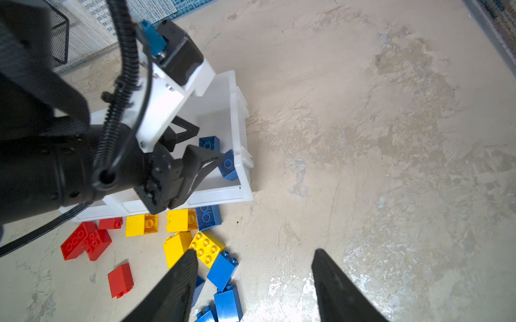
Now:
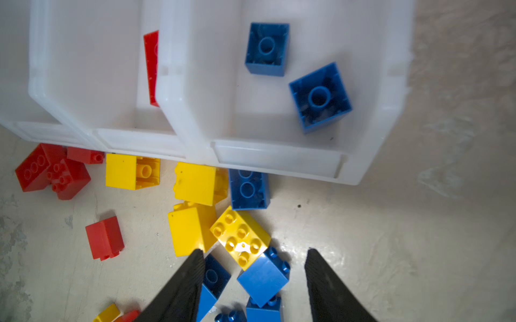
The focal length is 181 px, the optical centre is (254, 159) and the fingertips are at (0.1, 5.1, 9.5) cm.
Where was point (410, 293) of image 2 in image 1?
[301, 256]
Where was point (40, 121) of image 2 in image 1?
[89, 206]
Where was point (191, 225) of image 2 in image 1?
[177, 247]
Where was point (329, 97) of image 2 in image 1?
[232, 163]
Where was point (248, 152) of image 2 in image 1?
[201, 195]
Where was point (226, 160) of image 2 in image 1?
[192, 202]
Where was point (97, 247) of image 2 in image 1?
[116, 286]
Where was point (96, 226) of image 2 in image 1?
[115, 271]
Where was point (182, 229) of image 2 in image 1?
[172, 251]
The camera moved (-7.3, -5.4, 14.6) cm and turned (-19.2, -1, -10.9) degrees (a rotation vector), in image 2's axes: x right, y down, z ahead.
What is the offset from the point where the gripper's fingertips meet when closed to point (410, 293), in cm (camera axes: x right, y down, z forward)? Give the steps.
Match in image 1: (301, 256)
Lens distortion: small
Corrected for the turn = (301, 256) rotated by (19.2, 1, 10.9) degrees = (287, 194)
Parallax in x = 287 - 410 = -123 px
Pixels from centre = 287 - 254 = 33 px
Depth = (focal length * move right - pixels from centre * move ahead) / parallax = (181 * (-7.3) - 33 * 14.6) / (-123) = (-1321.3 - 481.8) / (-123) = -1803.1 / (-123) = 14.7 cm
Right of the camera ≈ 12.7 cm
Down from the camera ≈ 10.2 cm
Offset = (right, down, depth) - fingertips = (12.7, 10.2, 14.7) - (0.1, 5.1, 9.5) = (12.6, 5.1, 5.2) cm
Between the fingers? no
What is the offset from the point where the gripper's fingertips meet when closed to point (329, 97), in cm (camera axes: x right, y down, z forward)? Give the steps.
Match in image 1: (232, 163)
Lens distortion: small
Corrected for the turn = (232, 163) rotated by (19.2, 1, 10.9) degrees = (240, 97)
Parallax in x = 240 - 329 = -89 px
Pixels from centre = 240 - 254 = -14 px
Depth = (focal length * move right - pixels from centre * move ahead) / parallax = (181 * (-7.3) - (-14) * 14.6) / (-89) = (-1321.3 - (-204.4)) / (-89) = -1116.9 / (-89) = 12.5 cm
Right of the camera ≈ 5.2 cm
Down from the camera ≈ -4.0 cm
Offset = (right, down, depth) - fingertips = (5.2, -4.0, 12.5) - (0.1, 5.1, 9.5) = (5.1, -9.1, 3.0) cm
Between the fingers? no
